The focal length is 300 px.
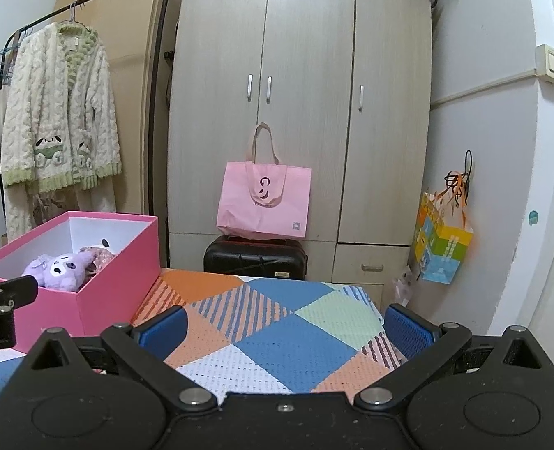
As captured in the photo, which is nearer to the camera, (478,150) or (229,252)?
(478,150)

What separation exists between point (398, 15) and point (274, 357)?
133.1cm

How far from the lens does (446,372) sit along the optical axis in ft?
0.217

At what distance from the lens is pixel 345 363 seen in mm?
353

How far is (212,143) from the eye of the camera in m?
1.144

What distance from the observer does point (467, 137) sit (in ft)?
2.827

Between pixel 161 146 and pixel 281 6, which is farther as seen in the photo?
pixel 161 146

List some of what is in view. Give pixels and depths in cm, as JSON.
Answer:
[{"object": "pink tote bag", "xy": [265, 200], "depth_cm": 108.6}, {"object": "purple plush", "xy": [62, 270], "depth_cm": 33.1}, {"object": "bedspread", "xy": [273, 332], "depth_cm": 40.9}, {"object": "colourful gift bag", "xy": [442, 241], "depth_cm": 80.8}, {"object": "wardrobe", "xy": [302, 98], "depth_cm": 110.1}, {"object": "black suitcase", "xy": [255, 260], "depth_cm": 103.4}]

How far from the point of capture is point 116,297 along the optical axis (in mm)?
345

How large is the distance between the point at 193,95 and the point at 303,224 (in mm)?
657

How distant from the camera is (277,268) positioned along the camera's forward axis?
1036mm

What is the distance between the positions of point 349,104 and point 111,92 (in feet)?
3.242

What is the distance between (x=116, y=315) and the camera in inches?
13.60

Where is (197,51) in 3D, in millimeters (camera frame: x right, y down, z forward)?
(-318, -687, 1042)

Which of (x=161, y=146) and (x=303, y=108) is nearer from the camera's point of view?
(x=303, y=108)

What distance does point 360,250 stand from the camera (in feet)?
4.178

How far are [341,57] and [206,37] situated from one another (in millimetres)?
537

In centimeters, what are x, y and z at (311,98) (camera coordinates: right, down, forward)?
(13.0, -48.7, 110.1)
